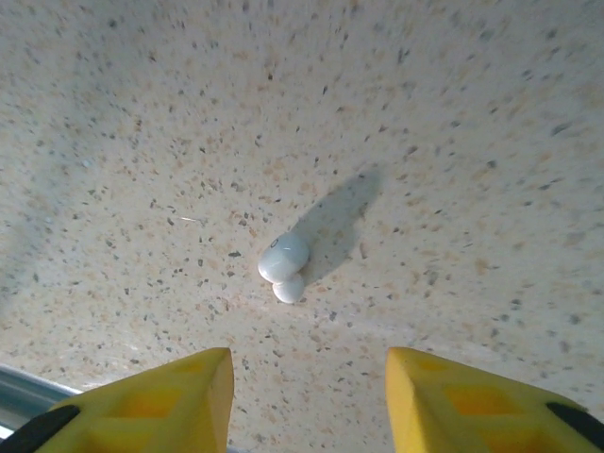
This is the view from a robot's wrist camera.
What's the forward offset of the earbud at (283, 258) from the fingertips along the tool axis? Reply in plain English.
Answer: Close to 47 millimetres.
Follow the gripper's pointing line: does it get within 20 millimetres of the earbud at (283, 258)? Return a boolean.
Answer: true
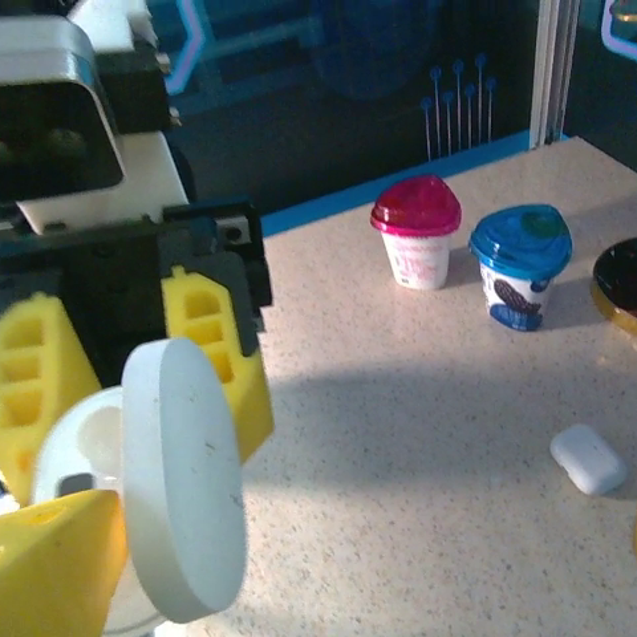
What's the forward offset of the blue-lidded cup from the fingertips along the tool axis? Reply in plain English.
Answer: Close to 395 millimetres.
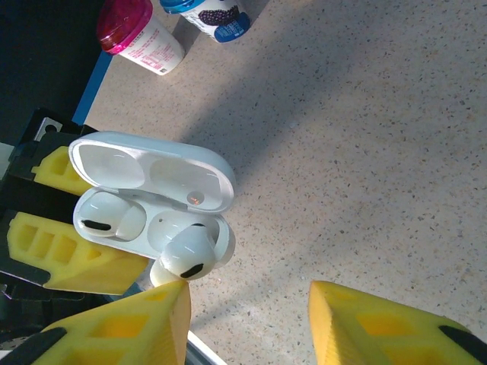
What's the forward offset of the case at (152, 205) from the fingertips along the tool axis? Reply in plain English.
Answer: Close to 25 millimetres.
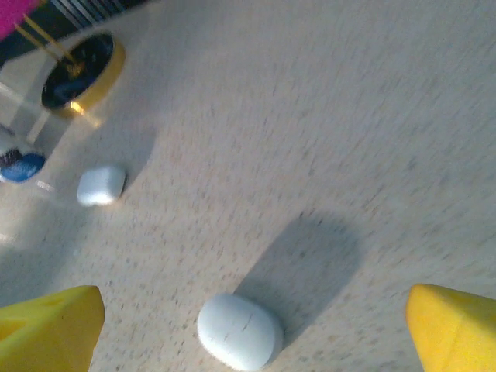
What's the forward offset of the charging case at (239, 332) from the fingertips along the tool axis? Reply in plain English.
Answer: Close to 66 millimetres.
